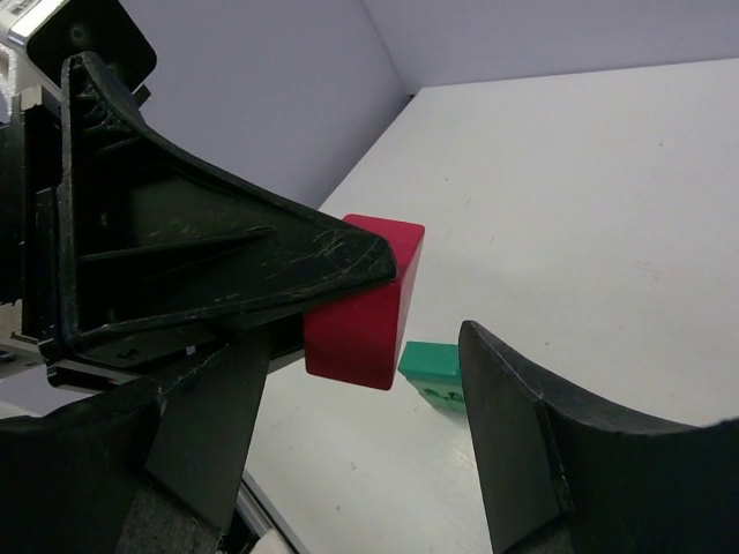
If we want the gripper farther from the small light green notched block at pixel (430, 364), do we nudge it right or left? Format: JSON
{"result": "left"}
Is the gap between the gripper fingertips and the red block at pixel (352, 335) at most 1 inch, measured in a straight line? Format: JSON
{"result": true}
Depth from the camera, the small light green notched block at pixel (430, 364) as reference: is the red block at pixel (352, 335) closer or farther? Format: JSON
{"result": "closer"}
